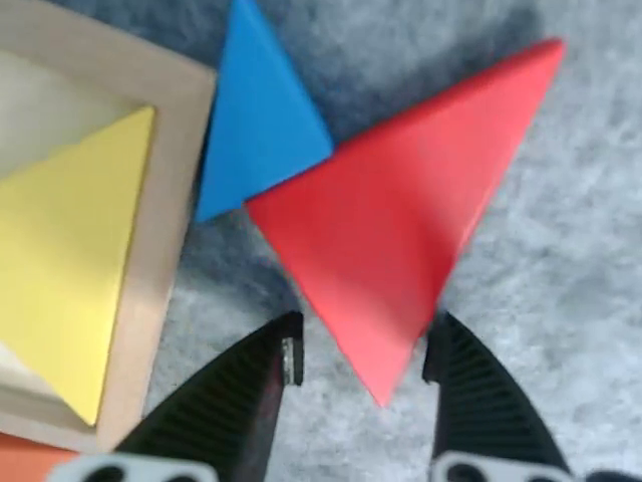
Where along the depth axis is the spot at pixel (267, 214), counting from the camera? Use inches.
3.8 inches

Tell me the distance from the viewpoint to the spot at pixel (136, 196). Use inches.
3.8 inches

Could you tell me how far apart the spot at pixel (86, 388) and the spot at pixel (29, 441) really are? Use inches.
1.5 inches

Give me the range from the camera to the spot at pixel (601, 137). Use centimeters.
9.5 centimeters

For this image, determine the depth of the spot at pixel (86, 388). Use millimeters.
123 millimeters

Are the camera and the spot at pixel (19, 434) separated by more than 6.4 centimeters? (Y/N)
Y

